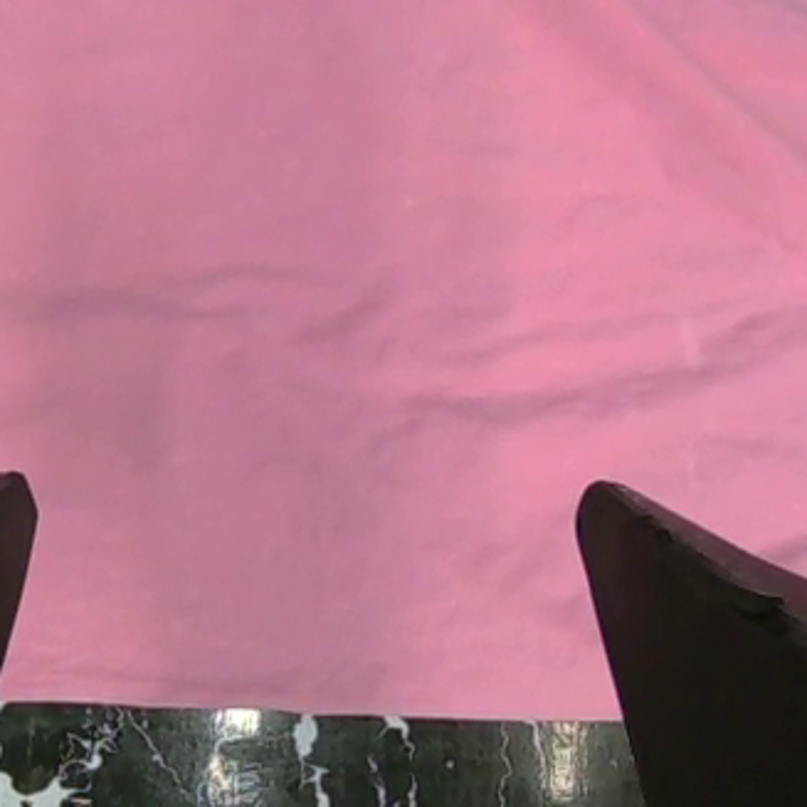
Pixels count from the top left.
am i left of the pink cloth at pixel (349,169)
yes
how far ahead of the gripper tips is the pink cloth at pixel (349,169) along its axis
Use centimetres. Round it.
~20 centimetres
